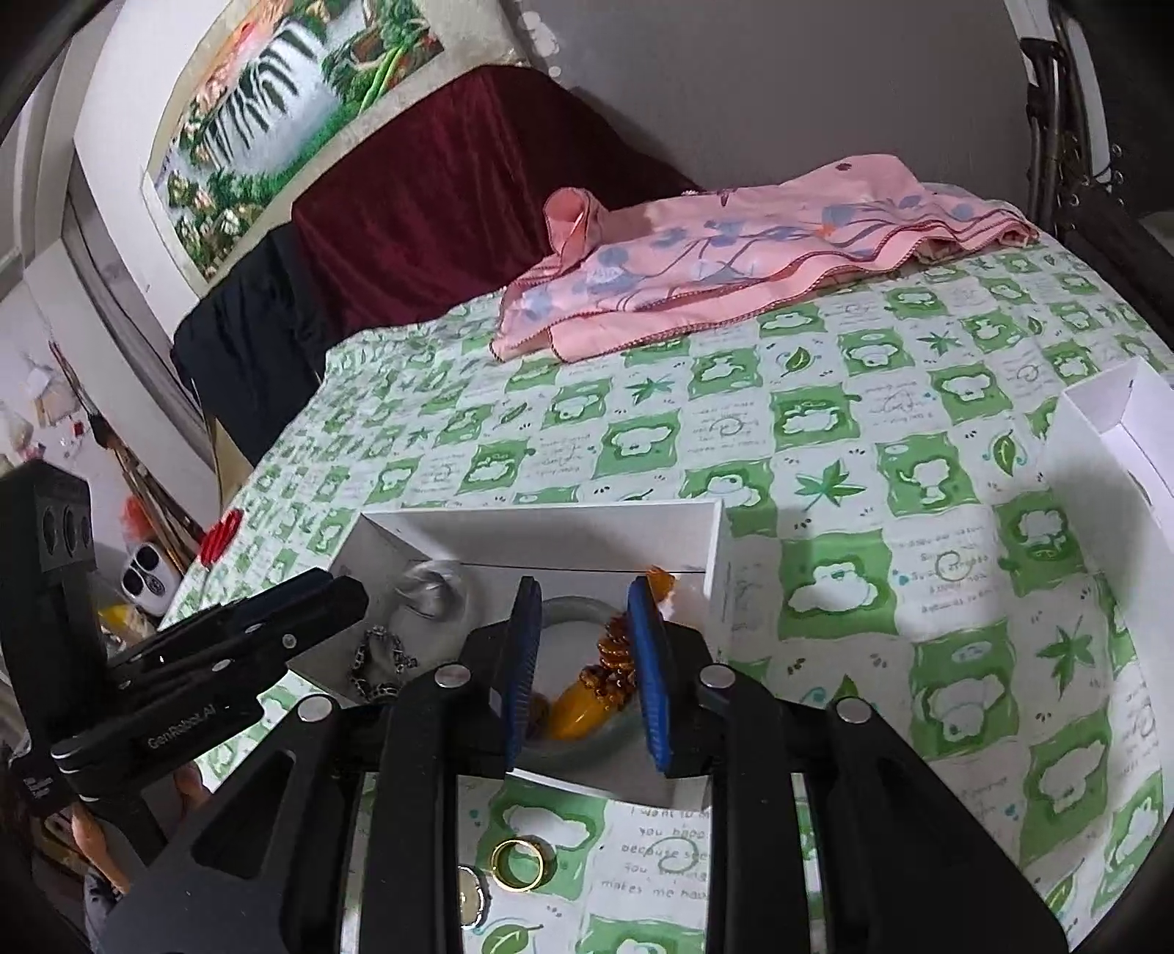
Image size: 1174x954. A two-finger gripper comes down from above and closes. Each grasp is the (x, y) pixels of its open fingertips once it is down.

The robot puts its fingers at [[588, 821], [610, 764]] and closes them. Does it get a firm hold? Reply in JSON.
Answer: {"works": true}

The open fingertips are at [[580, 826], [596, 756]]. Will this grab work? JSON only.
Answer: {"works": true}

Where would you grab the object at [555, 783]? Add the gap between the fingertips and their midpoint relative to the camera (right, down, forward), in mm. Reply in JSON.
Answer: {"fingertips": [[591, 829], [612, 757]], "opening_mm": 26, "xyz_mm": [6, 97, 116]}

